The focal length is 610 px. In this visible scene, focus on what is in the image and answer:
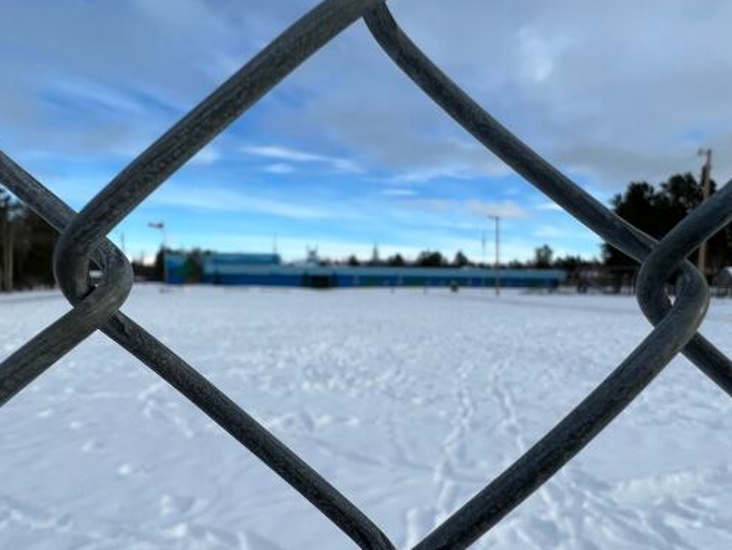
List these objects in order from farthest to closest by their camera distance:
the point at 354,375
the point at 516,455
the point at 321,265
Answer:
the point at 321,265 → the point at 354,375 → the point at 516,455

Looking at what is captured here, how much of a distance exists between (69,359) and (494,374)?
5.15 meters

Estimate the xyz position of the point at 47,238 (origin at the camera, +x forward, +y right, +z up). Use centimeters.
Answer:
(5335, -2644, 279)

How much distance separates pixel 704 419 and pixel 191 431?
374cm

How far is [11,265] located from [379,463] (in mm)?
50075

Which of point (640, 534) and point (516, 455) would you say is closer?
point (640, 534)

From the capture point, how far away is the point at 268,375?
6670mm

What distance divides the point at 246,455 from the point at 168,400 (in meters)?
1.83

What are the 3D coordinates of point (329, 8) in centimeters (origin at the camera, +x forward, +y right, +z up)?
(48, -3, 20)

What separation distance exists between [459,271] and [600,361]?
5708cm

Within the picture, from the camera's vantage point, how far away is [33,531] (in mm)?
2641

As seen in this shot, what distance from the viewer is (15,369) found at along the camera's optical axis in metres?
0.46

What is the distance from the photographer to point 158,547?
246 cm

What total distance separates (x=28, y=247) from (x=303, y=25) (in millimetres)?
56052

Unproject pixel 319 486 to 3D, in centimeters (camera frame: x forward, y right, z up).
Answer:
(52, -4, -18)

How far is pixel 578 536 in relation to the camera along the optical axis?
250 cm

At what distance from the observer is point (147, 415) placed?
477 centimetres

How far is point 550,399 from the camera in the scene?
5298mm

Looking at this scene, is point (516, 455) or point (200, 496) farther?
point (516, 455)

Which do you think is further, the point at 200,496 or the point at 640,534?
the point at 200,496

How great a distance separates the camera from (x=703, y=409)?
4.69m

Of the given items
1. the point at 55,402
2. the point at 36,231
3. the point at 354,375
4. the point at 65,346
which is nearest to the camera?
the point at 65,346

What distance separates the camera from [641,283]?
1.54ft
